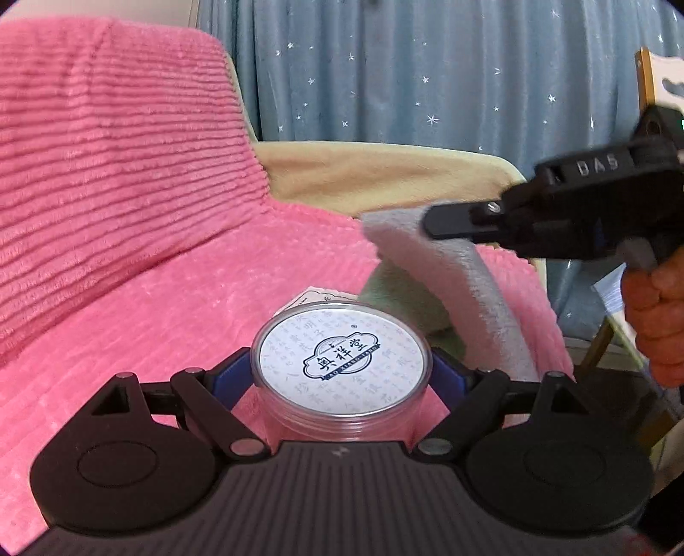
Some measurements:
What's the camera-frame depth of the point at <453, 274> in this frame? ~15.4 centimeters
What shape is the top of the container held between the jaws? Round, like a disc
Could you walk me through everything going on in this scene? A black gripper is holding a clear, white-topped container in front of a plush pink covering with a yellowish edge. Behind it are a soft grey and pink piece, something pale green, and a blue curtain dotted with stars. On the right, a hand reaches in with a black device.
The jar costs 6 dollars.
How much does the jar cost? The jar costs 6 dollars.
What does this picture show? It shows a round-topped clear container held in a black gripper, with soft pink fabric and a curtain behind it.
